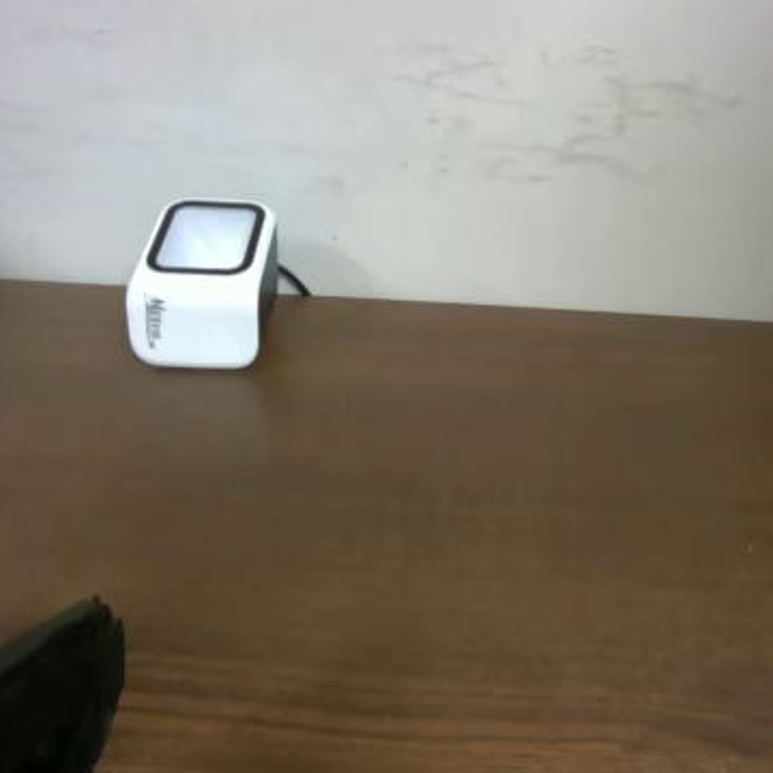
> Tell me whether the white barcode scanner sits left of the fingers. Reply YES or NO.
YES
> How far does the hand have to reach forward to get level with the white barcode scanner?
Still 15.4 inches.
